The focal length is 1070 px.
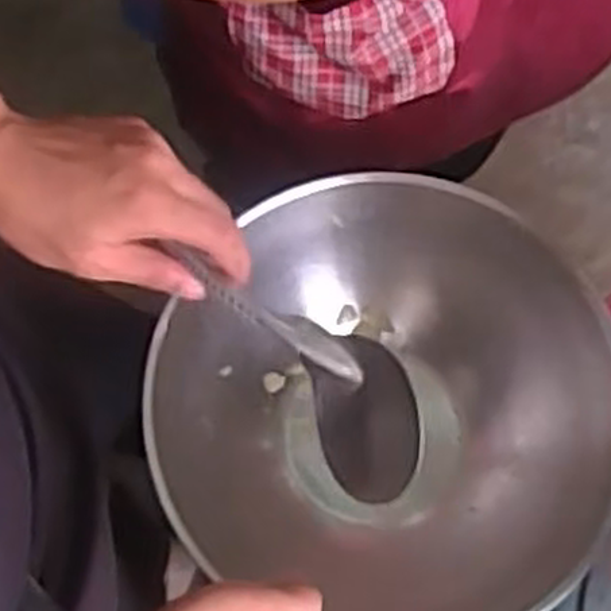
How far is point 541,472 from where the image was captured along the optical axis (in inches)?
21.06

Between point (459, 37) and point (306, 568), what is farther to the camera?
point (459, 37)

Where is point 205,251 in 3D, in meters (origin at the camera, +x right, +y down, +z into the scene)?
(-0.048, -0.026, 0.514)

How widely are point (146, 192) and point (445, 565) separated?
0.761ft

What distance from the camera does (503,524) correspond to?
53.1 cm

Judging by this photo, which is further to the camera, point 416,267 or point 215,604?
point 416,267

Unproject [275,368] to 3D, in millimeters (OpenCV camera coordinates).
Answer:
(-17, 37, 630)

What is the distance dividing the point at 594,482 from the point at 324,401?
137 mm

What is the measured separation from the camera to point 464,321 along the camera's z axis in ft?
1.914

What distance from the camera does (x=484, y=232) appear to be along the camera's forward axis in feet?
1.862

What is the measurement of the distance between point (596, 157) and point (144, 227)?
46.31 inches

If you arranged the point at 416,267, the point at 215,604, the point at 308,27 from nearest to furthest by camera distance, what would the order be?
the point at 215,604 → the point at 416,267 → the point at 308,27

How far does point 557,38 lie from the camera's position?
975mm

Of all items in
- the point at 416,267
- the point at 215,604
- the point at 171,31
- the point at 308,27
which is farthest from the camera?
the point at 171,31

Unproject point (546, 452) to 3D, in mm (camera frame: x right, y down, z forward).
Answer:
(121, 73, 537)

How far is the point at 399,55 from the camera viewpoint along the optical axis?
744 mm

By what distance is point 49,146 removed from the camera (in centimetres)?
49.6

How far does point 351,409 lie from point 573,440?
11.4 cm

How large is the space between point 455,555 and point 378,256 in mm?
167

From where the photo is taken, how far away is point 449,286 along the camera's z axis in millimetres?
584

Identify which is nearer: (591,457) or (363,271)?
(591,457)

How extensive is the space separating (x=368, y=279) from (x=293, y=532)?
146 mm

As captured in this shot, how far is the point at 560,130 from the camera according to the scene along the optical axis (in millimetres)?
1547
